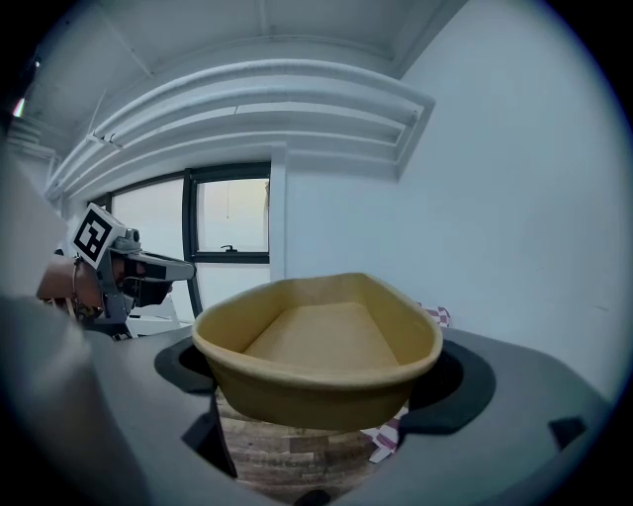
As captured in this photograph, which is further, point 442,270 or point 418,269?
point 418,269

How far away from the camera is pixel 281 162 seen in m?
0.983

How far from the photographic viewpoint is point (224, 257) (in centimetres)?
128.6

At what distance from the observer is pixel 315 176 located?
106.2 centimetres

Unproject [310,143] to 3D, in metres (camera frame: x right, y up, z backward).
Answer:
(-0.045, 0.827, -1.026)

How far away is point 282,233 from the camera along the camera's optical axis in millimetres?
1045

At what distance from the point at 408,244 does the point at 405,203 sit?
13.08 inches

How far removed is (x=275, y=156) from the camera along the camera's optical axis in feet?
3.188

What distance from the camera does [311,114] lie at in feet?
2.896

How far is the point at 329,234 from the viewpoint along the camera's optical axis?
3.693ft

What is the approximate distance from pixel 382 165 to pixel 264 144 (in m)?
0.957

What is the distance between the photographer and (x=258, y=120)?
35.33 inches

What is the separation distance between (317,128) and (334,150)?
0.764ft

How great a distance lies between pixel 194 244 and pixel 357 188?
1.599 m

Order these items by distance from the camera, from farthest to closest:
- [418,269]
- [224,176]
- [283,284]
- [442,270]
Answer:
[224,176]
[418,269]
[442,270]
[283,284]

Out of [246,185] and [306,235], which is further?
[246,185]

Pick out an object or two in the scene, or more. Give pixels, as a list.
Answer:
- shallow yellow container (321, 341)

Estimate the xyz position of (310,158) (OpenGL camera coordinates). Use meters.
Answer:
(-0.044, 0.696, -1.041)
